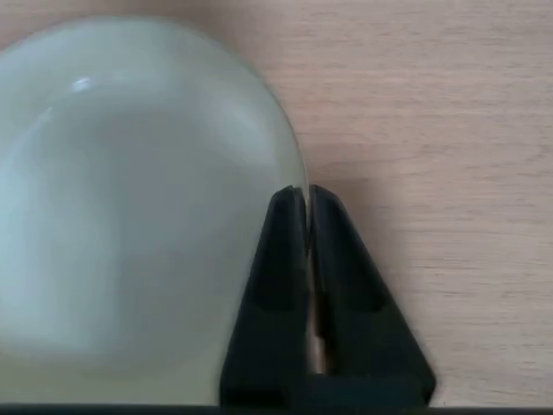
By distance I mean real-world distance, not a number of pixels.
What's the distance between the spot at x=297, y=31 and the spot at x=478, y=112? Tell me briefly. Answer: About 8 centimetres, straight-line.
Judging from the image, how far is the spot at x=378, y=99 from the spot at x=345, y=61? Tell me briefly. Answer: Around 2 centimetres.
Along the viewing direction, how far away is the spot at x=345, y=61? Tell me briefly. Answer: 15 centimetres, roughly.
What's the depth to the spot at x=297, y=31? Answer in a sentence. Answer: Its depth is about 15 centimetres.
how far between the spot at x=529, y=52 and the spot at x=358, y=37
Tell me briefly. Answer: ~6 centimetres
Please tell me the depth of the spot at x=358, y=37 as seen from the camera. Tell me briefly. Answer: Somewhere near 15 centimetres.
